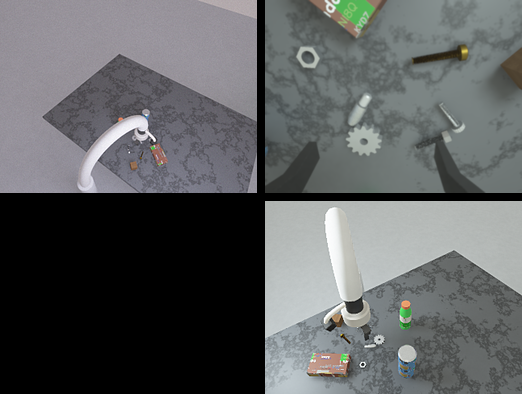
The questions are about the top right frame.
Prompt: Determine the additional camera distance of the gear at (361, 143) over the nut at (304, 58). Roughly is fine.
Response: 4 centimeters.

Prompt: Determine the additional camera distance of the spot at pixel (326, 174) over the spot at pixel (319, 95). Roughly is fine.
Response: 4 centimeters.

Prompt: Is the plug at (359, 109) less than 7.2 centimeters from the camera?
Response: No.

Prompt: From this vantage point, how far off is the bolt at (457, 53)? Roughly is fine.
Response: 16 centimeters.

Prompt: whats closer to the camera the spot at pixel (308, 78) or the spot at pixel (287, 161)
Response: The spot at pixel (308, 78).

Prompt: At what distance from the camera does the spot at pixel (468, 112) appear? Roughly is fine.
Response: 19 centimeters.

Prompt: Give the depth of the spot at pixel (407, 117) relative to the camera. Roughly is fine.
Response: 20 centimeters.

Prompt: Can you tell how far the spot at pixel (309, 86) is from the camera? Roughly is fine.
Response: 19 centimeters.

